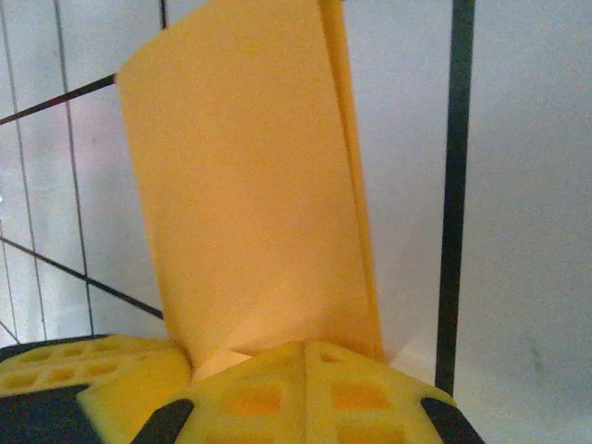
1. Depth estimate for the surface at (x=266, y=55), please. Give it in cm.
Looks like 9.6 centimeters.
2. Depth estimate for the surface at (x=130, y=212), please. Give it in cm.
Looks like 16.0 centimeters.
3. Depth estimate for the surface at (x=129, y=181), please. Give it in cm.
Looks like 15.7 centimeters.
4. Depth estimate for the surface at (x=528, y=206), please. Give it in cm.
Looks like 6.3 centimeters.
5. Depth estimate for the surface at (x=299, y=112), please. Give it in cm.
Looks like 9.2 centimeters.
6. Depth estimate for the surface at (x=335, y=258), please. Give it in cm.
Looks like 9.1 centimeters.
